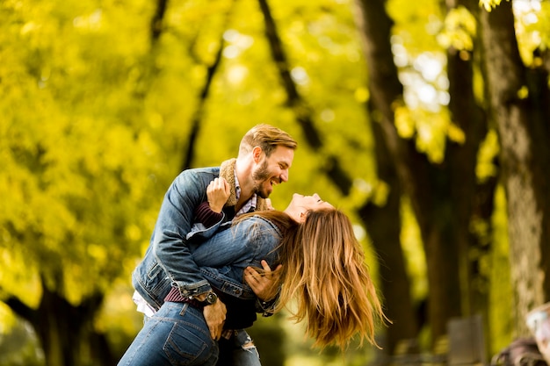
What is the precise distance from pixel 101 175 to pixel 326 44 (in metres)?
8.34

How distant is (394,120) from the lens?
14.2 meters

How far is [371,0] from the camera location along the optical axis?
14477 millimetres

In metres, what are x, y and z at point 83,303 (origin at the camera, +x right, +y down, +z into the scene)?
(-3.98, 2.51, 20.98)

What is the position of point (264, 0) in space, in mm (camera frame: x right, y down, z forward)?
(-198, -3297, 18156)

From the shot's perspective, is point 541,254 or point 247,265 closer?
point 247,265

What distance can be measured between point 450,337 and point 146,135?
7575 millimetres

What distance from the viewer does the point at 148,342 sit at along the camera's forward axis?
4.57m

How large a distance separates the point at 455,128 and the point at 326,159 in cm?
554

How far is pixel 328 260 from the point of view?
15.3 feet

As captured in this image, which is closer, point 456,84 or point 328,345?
point 328,345

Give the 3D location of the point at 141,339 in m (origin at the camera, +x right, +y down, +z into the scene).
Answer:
(-0.61, 0.71, 4.59)

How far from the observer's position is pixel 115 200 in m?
16.4

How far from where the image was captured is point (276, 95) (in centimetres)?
2269

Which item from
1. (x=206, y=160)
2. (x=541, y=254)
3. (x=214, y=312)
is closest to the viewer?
(x=214, y=312)

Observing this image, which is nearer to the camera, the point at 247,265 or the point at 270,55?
the point at 247,265

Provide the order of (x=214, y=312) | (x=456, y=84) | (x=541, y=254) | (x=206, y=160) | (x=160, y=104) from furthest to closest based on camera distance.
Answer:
(x=206, y=160) > (x=160, y=104) > (x=456, y=84) > (x=541, y=254) > (x=214, y=312)

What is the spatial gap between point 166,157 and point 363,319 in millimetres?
13712

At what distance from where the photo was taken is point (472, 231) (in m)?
16.2

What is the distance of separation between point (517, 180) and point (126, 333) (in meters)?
18.2

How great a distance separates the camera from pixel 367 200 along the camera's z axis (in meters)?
19.7

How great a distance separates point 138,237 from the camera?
57.1 ft

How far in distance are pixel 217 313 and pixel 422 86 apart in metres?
17.0
